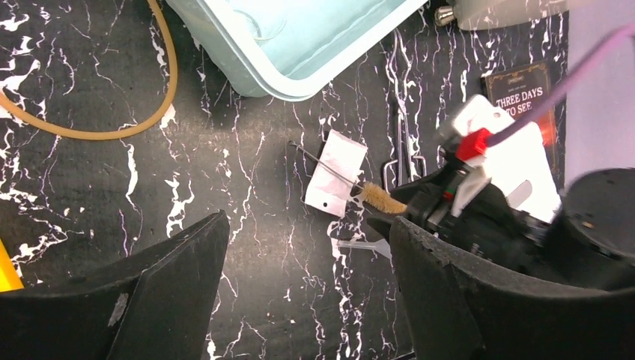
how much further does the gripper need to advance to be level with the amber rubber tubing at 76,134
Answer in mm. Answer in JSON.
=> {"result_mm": 136}
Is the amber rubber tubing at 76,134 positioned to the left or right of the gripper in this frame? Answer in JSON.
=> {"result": "left"}
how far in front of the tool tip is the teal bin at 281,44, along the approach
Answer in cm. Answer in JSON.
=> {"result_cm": 27.3}
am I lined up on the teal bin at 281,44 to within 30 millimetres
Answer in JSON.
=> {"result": false}
